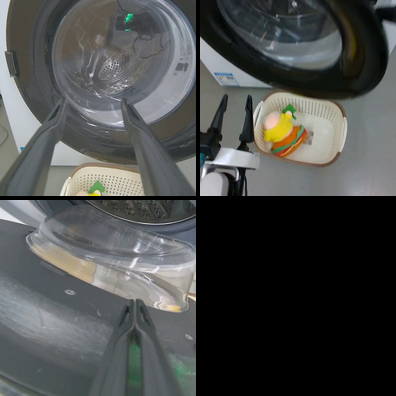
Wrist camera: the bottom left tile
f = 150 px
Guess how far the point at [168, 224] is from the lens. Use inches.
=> 13.6
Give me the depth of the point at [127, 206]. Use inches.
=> 17.3
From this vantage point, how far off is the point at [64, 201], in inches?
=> 14.0
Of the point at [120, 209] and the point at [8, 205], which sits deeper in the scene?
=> point at [120, 209]
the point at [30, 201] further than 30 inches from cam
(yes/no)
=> no
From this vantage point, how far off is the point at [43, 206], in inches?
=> 11.6
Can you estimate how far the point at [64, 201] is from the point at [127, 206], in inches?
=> 7.7
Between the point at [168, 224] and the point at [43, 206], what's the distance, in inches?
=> 11.1
